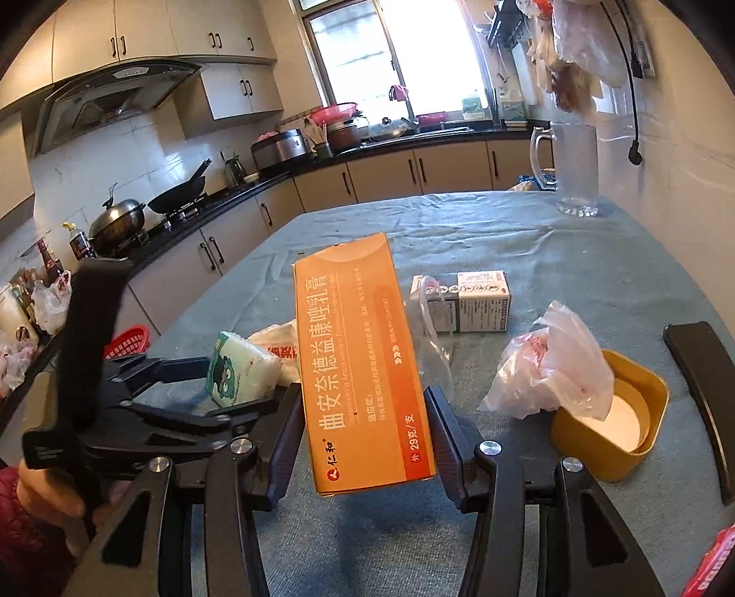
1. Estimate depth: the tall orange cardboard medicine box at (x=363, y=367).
approximately 10.7 cm
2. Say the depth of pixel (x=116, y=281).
approximately 9.3 cm
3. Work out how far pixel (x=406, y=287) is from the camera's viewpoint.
approximately 29.2 cm
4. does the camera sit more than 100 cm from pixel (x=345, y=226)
no
